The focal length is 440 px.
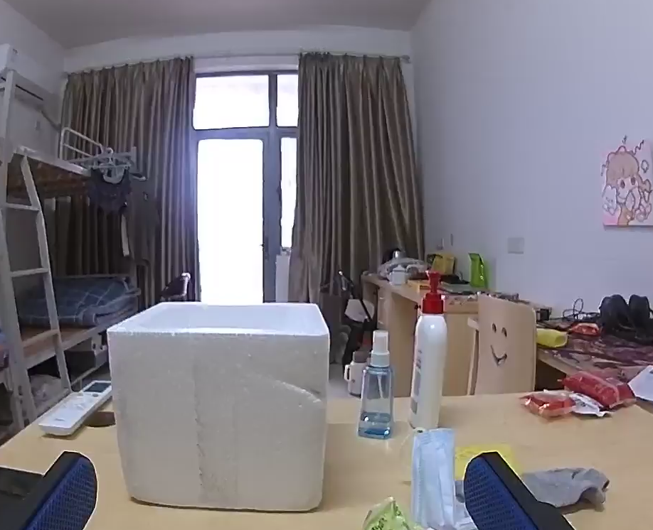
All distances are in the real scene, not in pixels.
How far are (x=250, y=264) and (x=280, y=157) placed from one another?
1.025m

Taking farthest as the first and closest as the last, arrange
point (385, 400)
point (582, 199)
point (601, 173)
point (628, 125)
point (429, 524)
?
point (582, 199)
point (601, 173)
point (628, 125)
point (385, 400)
point (429, 524)

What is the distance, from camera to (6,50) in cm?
236.3

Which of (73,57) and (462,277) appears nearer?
(462,277)

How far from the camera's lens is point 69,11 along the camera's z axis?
2863 mm

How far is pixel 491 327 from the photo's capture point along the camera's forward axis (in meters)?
1.209

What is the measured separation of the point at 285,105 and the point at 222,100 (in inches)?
23.44

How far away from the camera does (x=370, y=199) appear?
12.466 ft

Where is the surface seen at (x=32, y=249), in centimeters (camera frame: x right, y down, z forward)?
(-257.0, -22.7, 324.3)

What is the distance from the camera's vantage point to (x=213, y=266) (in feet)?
12.763

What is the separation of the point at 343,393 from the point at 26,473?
2.588m

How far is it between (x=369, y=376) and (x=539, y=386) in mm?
722

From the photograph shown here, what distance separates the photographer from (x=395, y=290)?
102.04 inches

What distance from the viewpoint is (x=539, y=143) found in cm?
189.5

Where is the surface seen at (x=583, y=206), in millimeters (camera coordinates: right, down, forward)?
(1061, -274, 1577)

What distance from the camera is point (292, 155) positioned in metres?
3.915

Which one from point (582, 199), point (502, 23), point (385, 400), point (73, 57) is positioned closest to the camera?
point (385, 400)

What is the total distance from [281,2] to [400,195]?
2.020 metres

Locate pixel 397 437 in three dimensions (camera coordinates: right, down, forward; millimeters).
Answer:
(88, 204, 491)

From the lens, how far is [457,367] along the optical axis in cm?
177.9

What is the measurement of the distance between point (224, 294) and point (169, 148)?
1.428 m

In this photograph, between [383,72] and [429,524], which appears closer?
[429,524]

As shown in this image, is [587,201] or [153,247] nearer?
[587,201]
